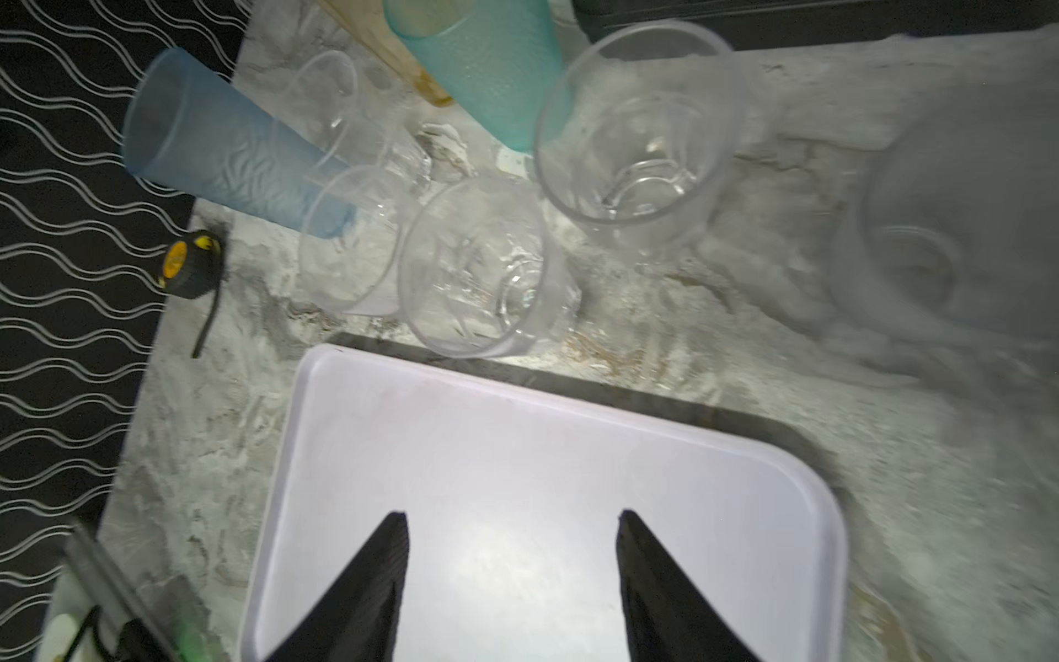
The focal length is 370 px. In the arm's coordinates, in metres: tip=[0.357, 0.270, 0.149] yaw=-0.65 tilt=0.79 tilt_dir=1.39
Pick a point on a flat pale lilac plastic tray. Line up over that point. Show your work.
Flat pale lilac plastic tray: at (572, 436)
Where the gripper would land: (611, 469)
Error right in the image ≈ -0.023 m
Error up in the image ≈ 0.017 m
Image right, in the arm's axes = (cos(yaw), sin(yaw)) = (cos(-0.65), sin(-0.65)) = (0.796, -0.605)
Image up, in the arm's axes = (-sin(yaw), cos(yaw)) = (0.605, 0.796)
Move = error right × image right + error up × image up = -0.023 × (0.796, -0.605) + 0.017 × (0.605, 0.796) = (-0.008, 0.027) m
Target = tip + move = (0.357, 0.270) + (-0.008, 0.027) = (0.349, 0.297) m
Distance to move = √((-0.008)² + 0.027²) = 0.028 m
Lined up before moving (within 0.02 m)? 0.028 ≥ 0.02, so no
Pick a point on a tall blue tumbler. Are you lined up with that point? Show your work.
Tall blue tumbler: at (229, 155)
Where the gripper would land: (611, 469)
Error right in the image ≈ -0.255 m
Error up in the image ≈ 0.205 m
Image right, in the arm's axes = (cos(yaw), sin(yaw)) = (cos(-0.65), sin(-0.65)) = (0.796, -0.605)
Image up, in the arm's axes = (-sin(yaw), cos(yaw)) = (0.605, 0.796)
Move = error right × image right + error up × image up = -0.255 × (0.796, -0.605) + 0.205 × (0.605, 0.796) = (-0.079, 0.317) m
Target = tip + move = (0.357, 0.270) + (-0.079, 0.317) = (0.278, 0.587) m
Distance to move = √((-0.079)² + 0.317²) = 0.327 m
Lined up (within 0.02 m)? 0.327 ≥ 0.02, so no
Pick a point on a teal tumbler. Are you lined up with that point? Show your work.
Teal tumbler: at (492, 62)
Where the gripper would land: (611, 469)
Error right in the image ≈ -0.036 m
Error up in the image ≈ 0.198 m
Image right, in the arm's axes = (cos(yaw), sin(yaw)) = (cos(-0.65), sin(-0.65)) = (0.796, -0.605)
Image up, in the arm's axes = (-sin(yaw), cos(yaw)) = (0.605, 0.796)
Move = error right × image right + error up × image up = -0.036 × (0.796, -0.605) + 0.198 × (0.605, 0.796) = (0.091, 0.179) m
Target = tip + move = (0.357, 0.270) + (0.091, 0.179) = (0.448, 0.449) m
Distance to move = √(0.091² + 0.179²) = 0.201 m
Lined up (within 0.02 m)? 0.201 ≥ 0.02, so no
